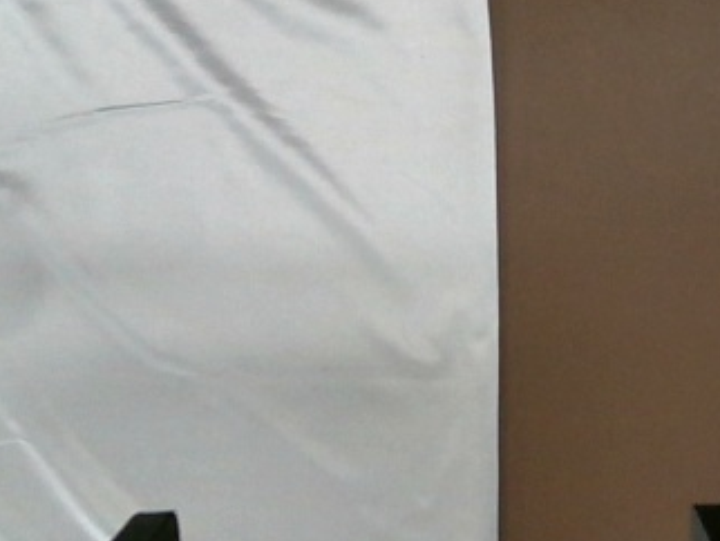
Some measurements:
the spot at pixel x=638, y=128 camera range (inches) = 20.8
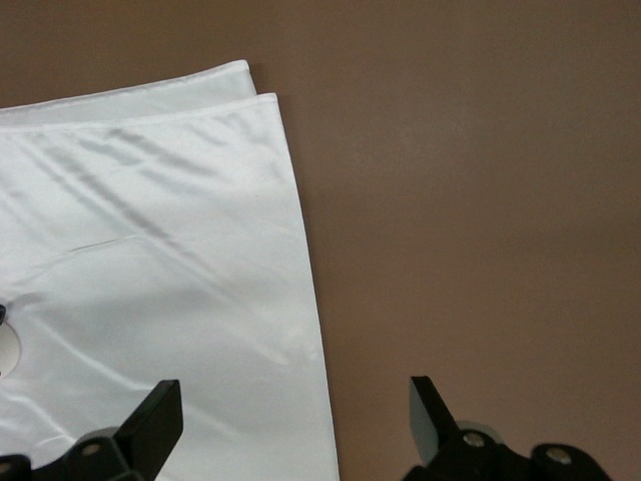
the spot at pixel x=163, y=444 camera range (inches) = 5.1
